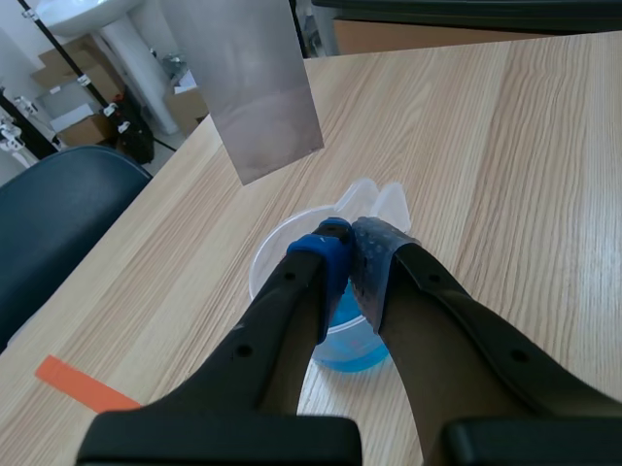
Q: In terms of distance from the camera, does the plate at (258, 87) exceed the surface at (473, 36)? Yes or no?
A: no
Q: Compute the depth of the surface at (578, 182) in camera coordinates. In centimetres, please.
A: 31.1 cm
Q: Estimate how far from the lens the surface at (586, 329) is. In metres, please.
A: 0.239 m
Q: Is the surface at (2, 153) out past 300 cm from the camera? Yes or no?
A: no
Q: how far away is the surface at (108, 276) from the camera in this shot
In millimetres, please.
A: 405 mm
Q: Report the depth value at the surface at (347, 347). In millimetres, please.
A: 220 mm
